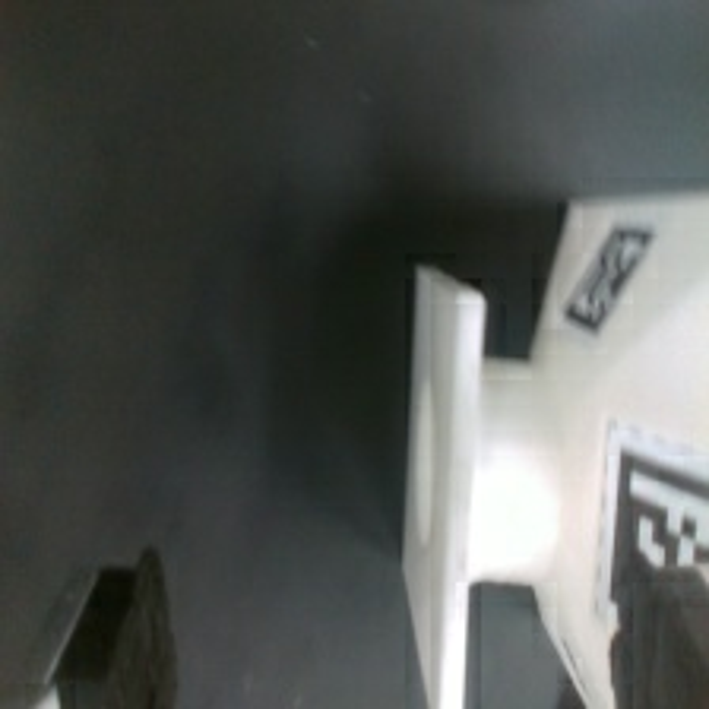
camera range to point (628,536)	11.0 cm.
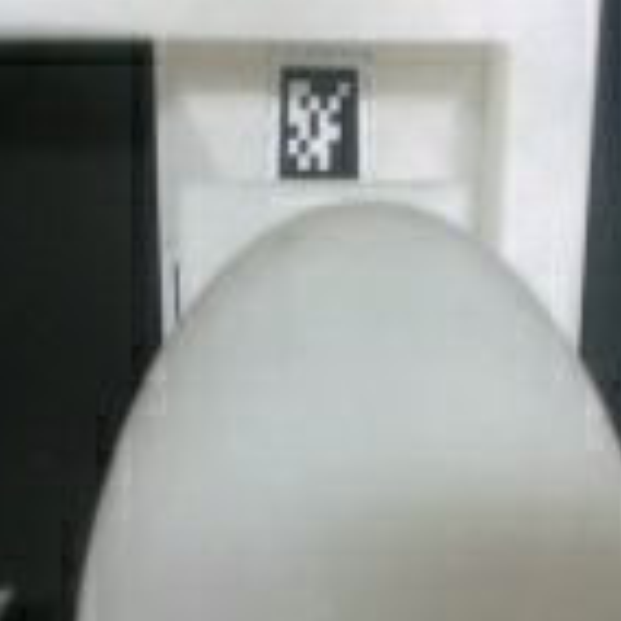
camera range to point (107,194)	19.5 cm.
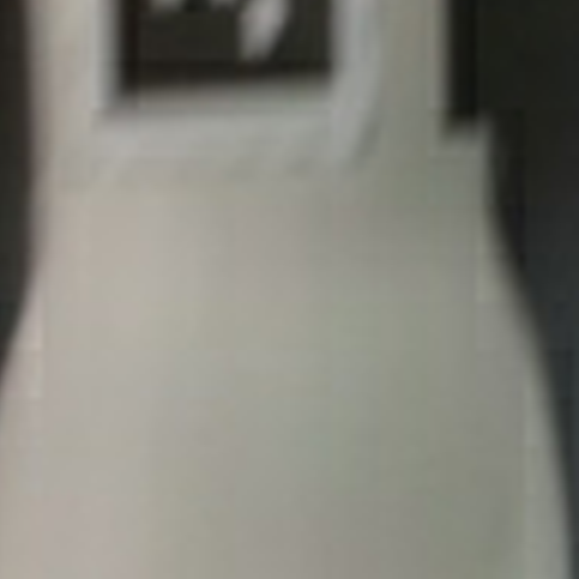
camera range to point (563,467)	13.9 cm.
